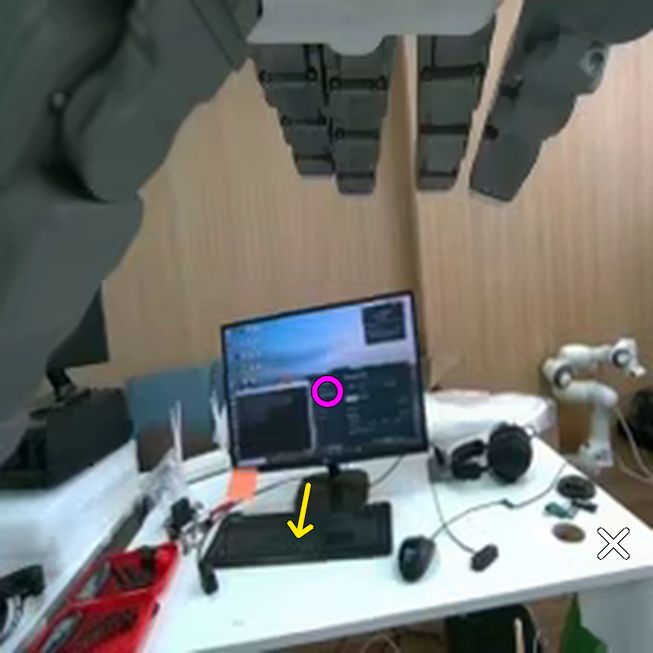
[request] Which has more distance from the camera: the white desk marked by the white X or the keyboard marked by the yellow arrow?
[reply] keyboard
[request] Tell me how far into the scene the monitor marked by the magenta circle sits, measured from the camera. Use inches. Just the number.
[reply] 42.6
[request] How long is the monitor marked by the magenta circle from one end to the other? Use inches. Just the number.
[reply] 21.3
